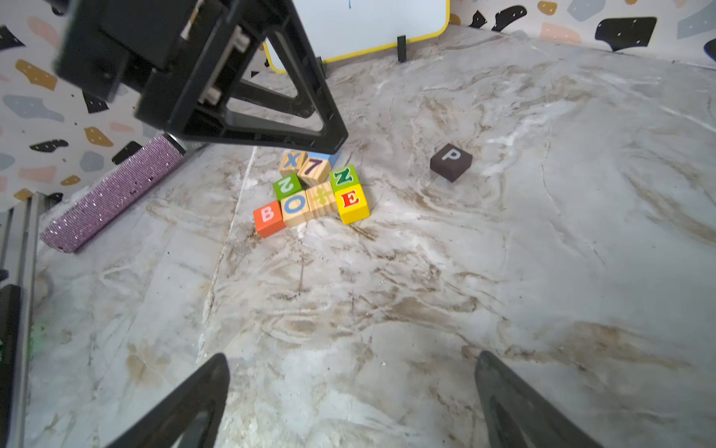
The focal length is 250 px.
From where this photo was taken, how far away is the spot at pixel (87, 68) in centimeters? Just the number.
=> 7.1
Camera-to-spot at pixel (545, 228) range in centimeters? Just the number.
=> 21.1
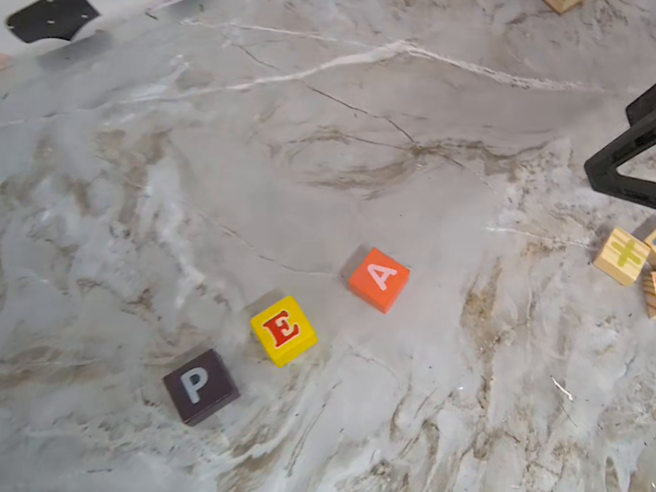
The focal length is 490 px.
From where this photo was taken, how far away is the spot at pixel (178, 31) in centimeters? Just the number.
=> 43.2
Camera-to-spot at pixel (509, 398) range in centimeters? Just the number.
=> 29.5
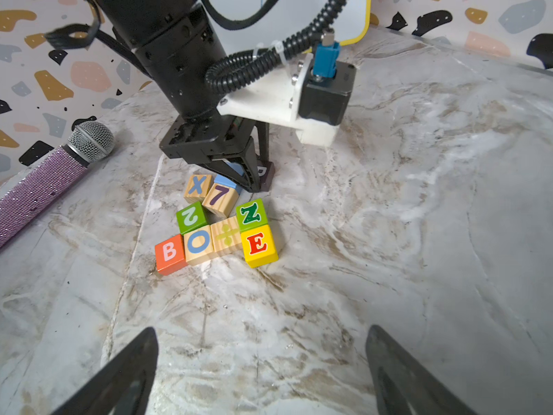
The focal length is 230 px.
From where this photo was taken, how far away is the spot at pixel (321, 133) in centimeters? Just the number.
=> 16.6
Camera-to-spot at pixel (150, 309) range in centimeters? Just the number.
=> 21.8
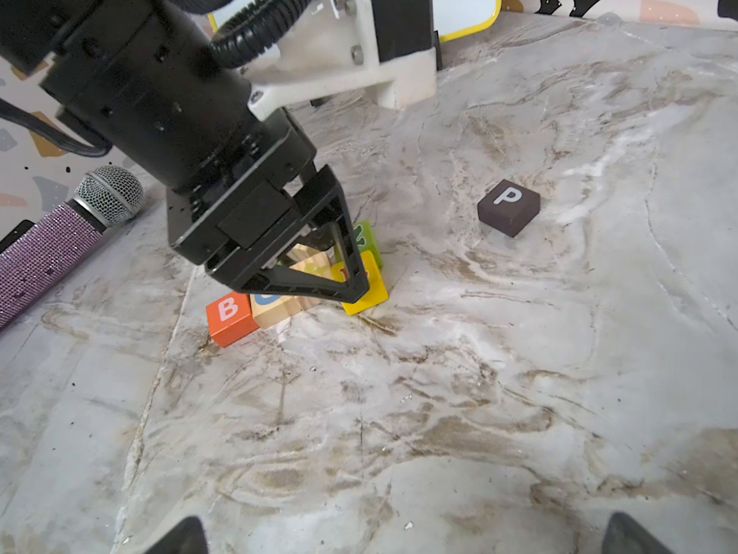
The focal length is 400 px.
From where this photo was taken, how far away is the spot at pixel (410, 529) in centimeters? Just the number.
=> 17.3
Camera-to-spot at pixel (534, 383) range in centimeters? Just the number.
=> 19.5
